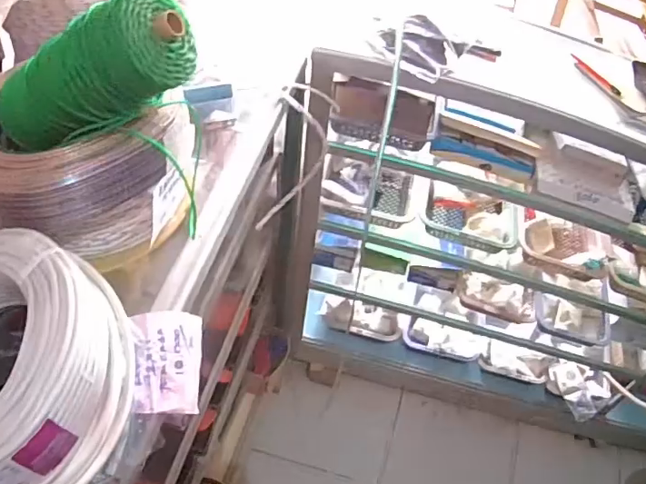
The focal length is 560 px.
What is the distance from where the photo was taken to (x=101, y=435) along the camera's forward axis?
40.3cm

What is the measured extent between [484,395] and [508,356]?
0.138 m

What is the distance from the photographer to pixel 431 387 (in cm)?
152.5

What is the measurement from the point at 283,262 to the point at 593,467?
106.9 centimetres

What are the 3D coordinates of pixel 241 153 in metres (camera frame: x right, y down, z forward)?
(-0.107, -0.120, 0.738)

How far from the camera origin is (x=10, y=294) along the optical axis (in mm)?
429

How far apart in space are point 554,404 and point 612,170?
2.633 feet

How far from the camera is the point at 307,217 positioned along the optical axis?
3.886 ft

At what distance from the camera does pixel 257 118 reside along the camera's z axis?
0.785m

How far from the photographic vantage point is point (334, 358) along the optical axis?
1569 millimetres

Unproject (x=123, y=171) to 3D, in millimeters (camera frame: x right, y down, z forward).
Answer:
(-182, -69, 492)

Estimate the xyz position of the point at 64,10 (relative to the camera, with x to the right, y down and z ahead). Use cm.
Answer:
(-32.9, -32.3, 64.2)

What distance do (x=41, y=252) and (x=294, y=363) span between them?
125.5 cm

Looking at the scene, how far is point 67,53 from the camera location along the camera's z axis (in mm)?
439

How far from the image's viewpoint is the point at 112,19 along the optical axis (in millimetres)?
413

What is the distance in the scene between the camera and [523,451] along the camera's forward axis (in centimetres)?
144.1
